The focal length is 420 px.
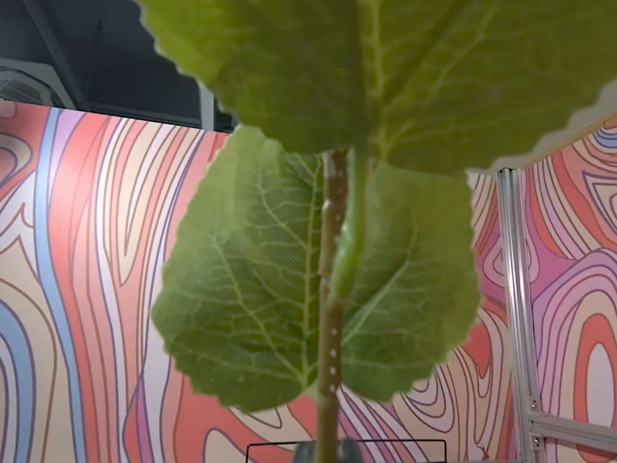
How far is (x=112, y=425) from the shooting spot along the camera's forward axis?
67.1 centimetres

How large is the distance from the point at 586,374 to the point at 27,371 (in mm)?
910

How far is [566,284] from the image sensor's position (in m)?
0.767

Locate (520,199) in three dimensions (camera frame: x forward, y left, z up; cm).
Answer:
(90.4, -47.1, 6.7)

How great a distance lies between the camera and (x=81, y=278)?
2.320 feet

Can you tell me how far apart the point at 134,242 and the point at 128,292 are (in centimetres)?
7.9

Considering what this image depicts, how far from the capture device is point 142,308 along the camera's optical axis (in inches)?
28.22

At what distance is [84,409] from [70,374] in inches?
2.16

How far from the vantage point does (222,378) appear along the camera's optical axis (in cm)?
9.0

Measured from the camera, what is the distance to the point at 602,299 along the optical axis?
2.283 ft

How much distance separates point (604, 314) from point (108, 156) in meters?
0.896

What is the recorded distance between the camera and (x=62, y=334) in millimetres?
684

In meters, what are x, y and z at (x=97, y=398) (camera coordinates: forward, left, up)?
(0.675, 0.323, -0.240)

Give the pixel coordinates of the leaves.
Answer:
(368, 11)

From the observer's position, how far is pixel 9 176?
71.8 centimetres

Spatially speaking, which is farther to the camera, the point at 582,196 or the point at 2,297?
the point at 582,196

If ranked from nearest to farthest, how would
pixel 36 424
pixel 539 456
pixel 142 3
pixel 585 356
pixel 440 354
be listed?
1. pixel 142 3
2. pixel 440 354
3. pixel 36 424
4. pixel 585 356
5. pixel 539 456
